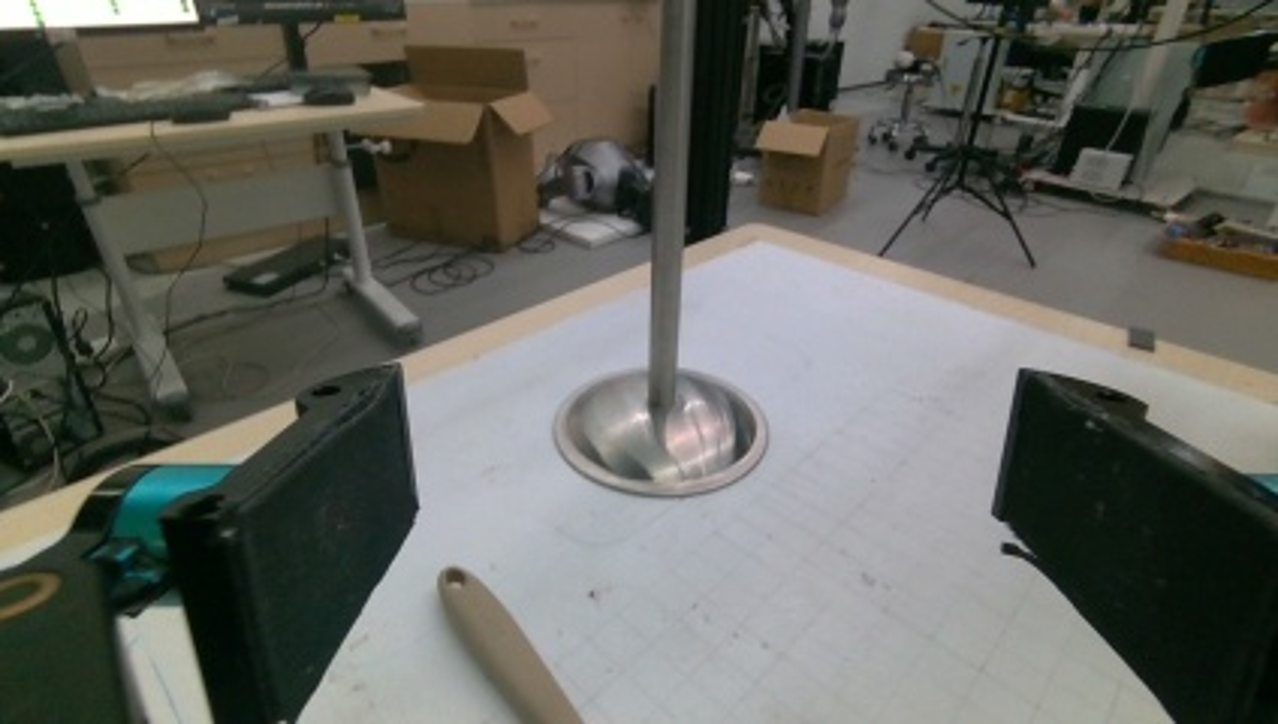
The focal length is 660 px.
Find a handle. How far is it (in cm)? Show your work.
Location: (486, 625)
Opposite edges: (484, 665), (523, 637)
Size in the image = √((523 − 484)² + (665 − 637)²) = 48 px
True size ≈ 2.0 cm
Distance = focal length × true size / size in the image = 660 × 2.0 / 48 = 27.5 cm
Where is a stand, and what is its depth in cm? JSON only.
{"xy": [966, 158], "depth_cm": 280.0}
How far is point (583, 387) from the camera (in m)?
0.495
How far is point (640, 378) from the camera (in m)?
0.503
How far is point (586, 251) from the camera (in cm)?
243.7
